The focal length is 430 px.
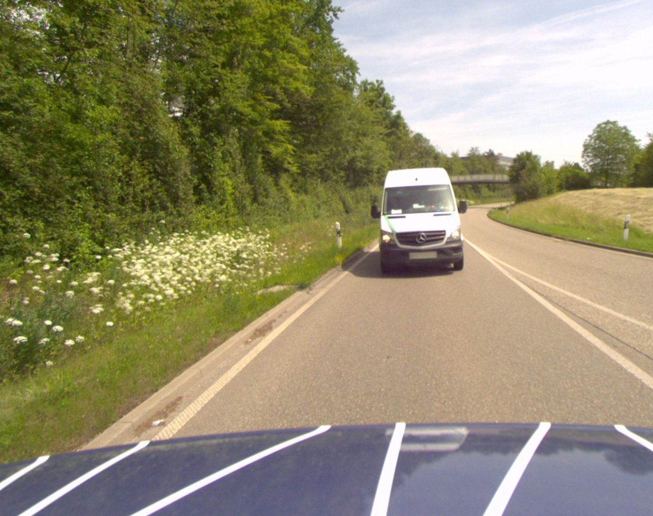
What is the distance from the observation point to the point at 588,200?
1238 inches

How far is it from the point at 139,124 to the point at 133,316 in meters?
6.27

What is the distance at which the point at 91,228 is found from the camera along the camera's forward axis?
912 cm

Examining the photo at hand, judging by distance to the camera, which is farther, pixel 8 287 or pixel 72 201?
pixel 72 201

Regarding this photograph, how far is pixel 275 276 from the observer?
1114 cm

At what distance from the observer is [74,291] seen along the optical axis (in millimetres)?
7694

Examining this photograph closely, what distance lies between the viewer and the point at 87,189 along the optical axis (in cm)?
927

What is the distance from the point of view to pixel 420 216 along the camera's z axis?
1025cm

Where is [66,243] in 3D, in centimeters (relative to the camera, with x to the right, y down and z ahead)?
(-437, -32, 838)

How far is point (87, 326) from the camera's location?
5.74m

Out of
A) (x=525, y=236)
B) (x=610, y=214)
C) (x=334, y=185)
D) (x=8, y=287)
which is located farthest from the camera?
(x=334, y=185)

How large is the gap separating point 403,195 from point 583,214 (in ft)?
56.9

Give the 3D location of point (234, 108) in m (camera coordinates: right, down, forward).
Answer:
(-2.60, -4.49, 13.06)

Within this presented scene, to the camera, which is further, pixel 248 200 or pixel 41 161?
pixel 248 200

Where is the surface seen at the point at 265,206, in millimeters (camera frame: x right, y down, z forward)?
(-2277, -2126, 17784)

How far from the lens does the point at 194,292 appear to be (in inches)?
350

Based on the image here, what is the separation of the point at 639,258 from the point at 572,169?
58.3 meters

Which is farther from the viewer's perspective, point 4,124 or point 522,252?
point 522,252

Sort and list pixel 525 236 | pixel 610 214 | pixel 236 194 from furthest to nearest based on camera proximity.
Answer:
pixel 610 214 → pixel 525 236 → pixel 236 194

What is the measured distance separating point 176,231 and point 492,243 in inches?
454

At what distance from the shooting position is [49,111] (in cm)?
868

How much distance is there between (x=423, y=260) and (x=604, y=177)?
6827 centimetres

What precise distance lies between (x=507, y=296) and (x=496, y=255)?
19.9 feet
